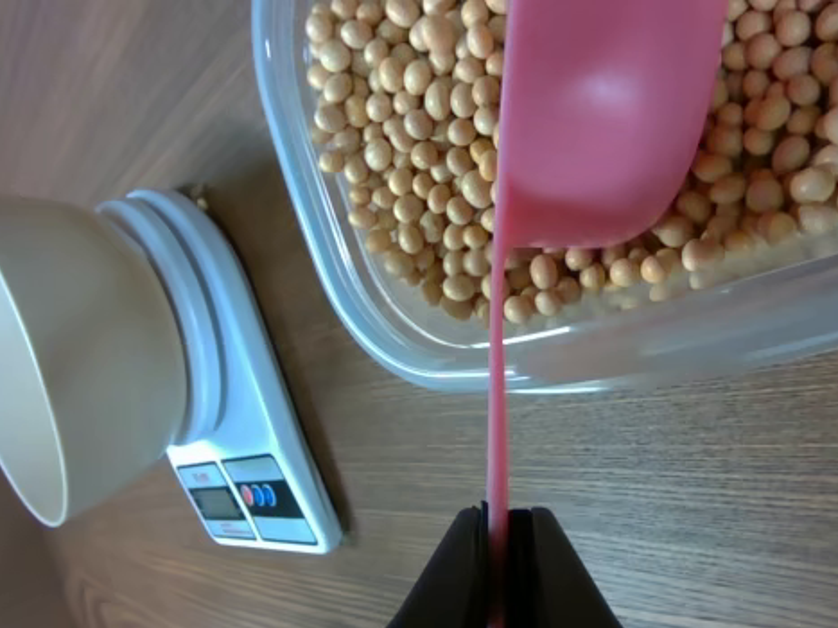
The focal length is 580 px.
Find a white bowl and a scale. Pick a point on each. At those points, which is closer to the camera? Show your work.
White bowl: pixel (65, 340), depth: about 23.2 cm
Scale: pixel (239, 454), depth: about 31.9 cm
Compare the depths: 23.2 < 31.9
Answer: white bowl
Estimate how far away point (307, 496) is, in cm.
29.6
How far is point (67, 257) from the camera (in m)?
0.247
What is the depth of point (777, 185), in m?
0.109
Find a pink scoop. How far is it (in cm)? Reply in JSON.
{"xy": [611, 60], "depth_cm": 8.4}
